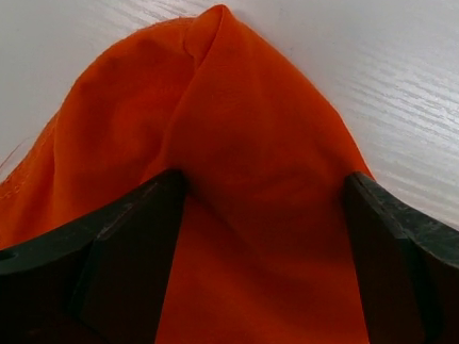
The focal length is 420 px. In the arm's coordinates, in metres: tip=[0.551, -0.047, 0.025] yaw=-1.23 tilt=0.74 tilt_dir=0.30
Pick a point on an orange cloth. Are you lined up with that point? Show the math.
Orange cloth: pixel (193, 95)
Spot straight below the gripper: (261, 176)
Offset right in the image ≈ -0.021 m
Offset up in the image ≈ 0.031 m
Image right, in the arm's axes = (cos(yaw), sin(yaw)) = (cos(-1.23), sin(-1.23)) = (0.334, -0.942)
Image up, in the arm's axes = (-sin(yaw), cos(yaw)) = (0.942, 0.334)
Move = offset right × image right + offset up × image up = -0.021 × (0.334, -0.942) + 0.031 × (0.942, 0.334) = (0.022, 0.030) m
Goal = tip + move = (0.551, -0.047) + (0.022, 0.030) = (0.573, -0.017) m
Length of the move = √(0.022² + 0.030²) = 0.037 m
Lined up (within 0.02 m)? 0.037 ≥ 0.02, so no
